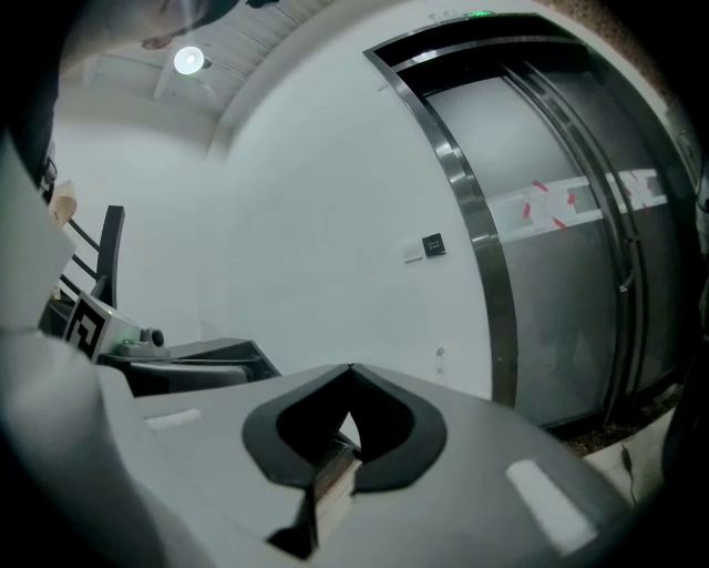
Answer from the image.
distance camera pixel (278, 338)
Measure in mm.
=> Approximately 1199 mm
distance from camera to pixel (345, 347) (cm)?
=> Approximately 89.5 cm
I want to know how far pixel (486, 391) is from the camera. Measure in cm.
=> Approximately 54.2 cm
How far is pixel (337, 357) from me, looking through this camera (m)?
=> Approximately 0.927 m
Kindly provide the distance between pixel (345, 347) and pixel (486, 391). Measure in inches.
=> Approximately 28.9 in
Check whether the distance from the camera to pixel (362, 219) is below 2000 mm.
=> Yes
